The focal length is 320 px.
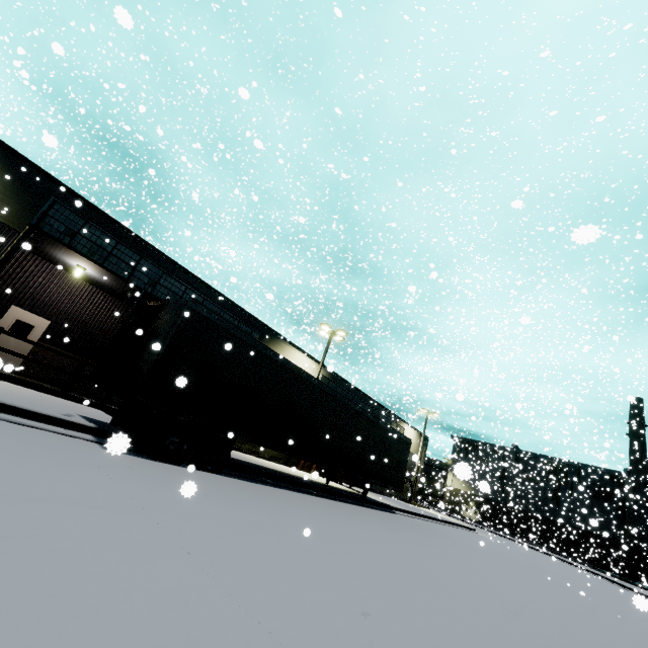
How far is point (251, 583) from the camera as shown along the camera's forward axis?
10.4 feet

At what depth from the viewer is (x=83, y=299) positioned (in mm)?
16141

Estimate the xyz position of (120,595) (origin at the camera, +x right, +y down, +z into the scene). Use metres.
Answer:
(-1.42, 1.90, 2.27)

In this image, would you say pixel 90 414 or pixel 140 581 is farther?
pixel 90 414

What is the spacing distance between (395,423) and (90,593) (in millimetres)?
35855

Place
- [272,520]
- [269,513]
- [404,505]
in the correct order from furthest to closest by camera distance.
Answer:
1. [404,505]
2. [269,513]
3. [272,520]

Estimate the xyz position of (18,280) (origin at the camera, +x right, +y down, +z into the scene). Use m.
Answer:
(-13.56, -1.91, 14.39)

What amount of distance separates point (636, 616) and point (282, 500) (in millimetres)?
13391

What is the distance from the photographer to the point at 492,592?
6.74 meters

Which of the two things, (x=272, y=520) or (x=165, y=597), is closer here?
(x=165, y=597)

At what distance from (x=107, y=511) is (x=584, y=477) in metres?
78.2

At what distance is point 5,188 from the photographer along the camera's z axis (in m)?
12.7

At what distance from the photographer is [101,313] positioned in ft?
54.9

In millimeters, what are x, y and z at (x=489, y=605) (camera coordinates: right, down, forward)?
(2832, 4824, 5543)

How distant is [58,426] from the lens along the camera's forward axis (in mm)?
7129

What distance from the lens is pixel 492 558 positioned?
42.6ft

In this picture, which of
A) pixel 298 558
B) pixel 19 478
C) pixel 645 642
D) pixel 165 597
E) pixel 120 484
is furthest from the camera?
pixel 645 642

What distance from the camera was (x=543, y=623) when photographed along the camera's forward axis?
5.73 meters

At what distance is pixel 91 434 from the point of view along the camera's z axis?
7.58m

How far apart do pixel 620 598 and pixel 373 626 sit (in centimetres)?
2083

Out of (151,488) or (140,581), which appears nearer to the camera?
(140,581)

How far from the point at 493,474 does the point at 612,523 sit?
18444mm

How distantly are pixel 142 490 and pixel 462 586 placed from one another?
20.2 feet
